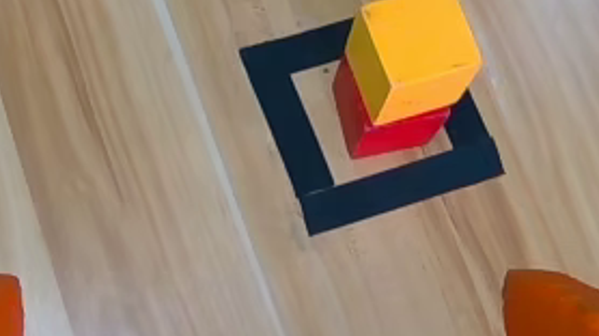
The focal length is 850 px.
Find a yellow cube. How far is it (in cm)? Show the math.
Pixel: (412, 44)
Endpoints: (355, 70), (473, 35)
Apparent size = sqrt((473 - 355)^2 + (70 - 35)^2) = 123 px
Physical size: about 5.0 cm
Depth = focal length * physical size / apparent size = 850 * 5.0 / 123 = 34.6 cm
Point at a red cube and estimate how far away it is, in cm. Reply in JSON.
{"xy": [401, 134], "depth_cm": 39.1}
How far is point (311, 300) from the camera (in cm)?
39.5
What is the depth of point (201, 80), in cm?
41.8
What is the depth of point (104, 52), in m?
0.420
